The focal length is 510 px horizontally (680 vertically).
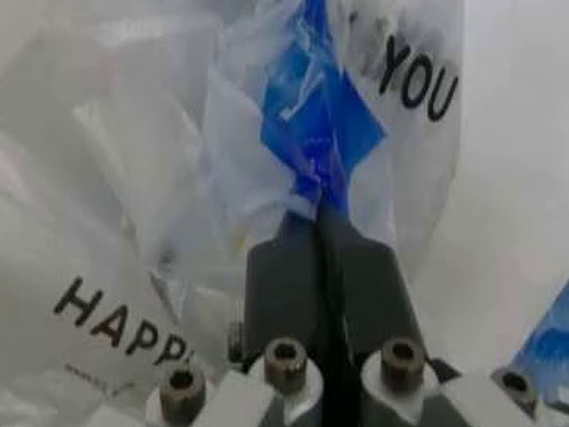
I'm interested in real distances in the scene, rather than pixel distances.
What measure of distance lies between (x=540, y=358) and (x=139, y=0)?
0.818 metres

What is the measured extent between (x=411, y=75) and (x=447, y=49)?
3.3 cm

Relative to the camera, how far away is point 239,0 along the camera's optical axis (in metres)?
0.296

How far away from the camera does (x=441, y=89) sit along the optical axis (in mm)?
376

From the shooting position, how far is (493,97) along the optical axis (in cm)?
46.5

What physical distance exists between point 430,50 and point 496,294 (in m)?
0.346

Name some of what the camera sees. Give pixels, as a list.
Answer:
- bag (311,124)

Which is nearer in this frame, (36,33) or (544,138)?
(36,33)

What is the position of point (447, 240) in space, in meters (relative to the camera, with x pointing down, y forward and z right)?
(0.021, 0.536, 0.171)

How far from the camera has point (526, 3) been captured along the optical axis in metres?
0.428

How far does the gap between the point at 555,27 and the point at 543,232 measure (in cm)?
20.8

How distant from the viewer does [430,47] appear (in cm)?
35.6

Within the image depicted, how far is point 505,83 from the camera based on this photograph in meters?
0.462

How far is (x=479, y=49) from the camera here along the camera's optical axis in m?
0.432

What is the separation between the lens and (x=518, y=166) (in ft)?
1.717

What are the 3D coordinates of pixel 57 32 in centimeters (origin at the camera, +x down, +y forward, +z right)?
(-7.8, 28.8, -13.1)
